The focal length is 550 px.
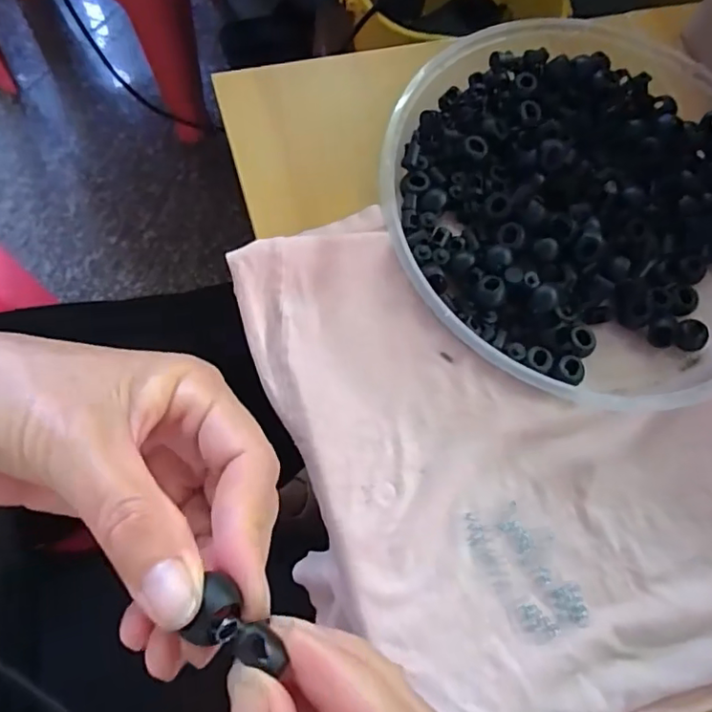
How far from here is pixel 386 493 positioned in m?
0.269

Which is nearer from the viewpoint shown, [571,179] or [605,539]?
[605,539]

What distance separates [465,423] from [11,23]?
110.6cm

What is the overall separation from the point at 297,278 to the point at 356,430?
3.41 inches

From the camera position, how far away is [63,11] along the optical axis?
38.31 inches

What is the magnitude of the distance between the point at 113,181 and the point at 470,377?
31.31 inches

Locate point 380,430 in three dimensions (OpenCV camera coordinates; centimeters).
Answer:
(1.3, 3.8, 28.0)

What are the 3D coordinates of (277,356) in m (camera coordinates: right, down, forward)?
(-0.041, 0.000, 0.292)

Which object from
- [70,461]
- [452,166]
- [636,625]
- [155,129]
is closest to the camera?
[70,461]

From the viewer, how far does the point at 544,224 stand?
0.302 metres

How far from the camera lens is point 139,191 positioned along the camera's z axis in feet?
2.865

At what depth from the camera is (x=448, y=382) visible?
0.955 ft

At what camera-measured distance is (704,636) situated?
256mm

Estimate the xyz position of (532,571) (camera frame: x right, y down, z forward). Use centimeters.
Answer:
(8.6, 10.4, 26.4)

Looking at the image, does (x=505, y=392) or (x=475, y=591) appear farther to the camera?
(x=505, y=392)

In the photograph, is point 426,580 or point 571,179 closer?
point 426,580

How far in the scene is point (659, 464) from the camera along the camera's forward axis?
0.286m

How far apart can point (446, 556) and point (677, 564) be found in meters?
0.118

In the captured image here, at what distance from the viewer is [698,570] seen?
0.270 metres

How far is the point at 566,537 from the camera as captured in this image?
0.886 ft

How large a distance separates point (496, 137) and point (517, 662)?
0.277 m

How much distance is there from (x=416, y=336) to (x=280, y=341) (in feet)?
0.240

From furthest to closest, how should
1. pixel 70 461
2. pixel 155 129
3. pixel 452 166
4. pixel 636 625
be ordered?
pixel 155 129, pixel 452 166, pixel 636 625, pixel 70 461
